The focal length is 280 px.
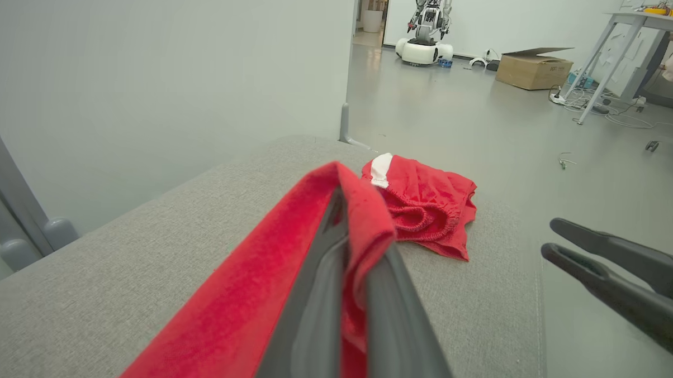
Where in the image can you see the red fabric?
[235, 297]

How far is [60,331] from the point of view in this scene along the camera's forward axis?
215mm

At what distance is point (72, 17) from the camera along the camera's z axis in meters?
0.405

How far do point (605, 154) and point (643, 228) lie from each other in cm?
112.1

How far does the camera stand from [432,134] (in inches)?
82.77

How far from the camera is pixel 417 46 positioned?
3.959m

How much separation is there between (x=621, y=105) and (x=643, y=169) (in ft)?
7.519

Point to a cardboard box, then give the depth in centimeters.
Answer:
(533,68), 367.4 centimeters

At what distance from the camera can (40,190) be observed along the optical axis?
46.0cm

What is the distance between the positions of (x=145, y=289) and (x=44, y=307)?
83 mm

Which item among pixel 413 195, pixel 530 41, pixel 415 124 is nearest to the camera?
pixel 413 195

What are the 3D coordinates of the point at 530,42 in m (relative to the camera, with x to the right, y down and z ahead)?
(2.995, -2.274, 3.978)

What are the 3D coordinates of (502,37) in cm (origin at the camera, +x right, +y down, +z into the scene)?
(245.3, -224.5, 381.8)

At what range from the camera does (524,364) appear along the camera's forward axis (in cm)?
24.7

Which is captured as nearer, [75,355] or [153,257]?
[75,355]

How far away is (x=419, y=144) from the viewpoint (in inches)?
75.75

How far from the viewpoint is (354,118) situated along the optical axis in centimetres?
213.9

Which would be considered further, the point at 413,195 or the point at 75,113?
the point at 75,113

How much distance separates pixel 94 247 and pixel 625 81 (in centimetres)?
518.3
